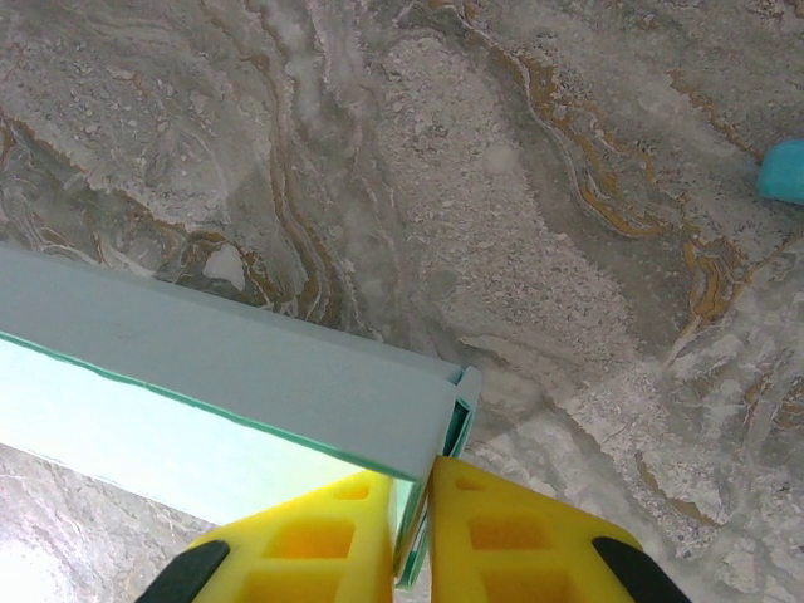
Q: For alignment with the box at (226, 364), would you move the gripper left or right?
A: I'm going with left.
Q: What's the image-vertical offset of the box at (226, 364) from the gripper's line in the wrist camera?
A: 22 millimetres up relative to the gripper axis.
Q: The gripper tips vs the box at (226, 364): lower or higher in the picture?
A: In the picture, the gripper tips appear lower than the box at (226, 364).
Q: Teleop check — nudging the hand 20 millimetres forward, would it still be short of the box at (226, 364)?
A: no
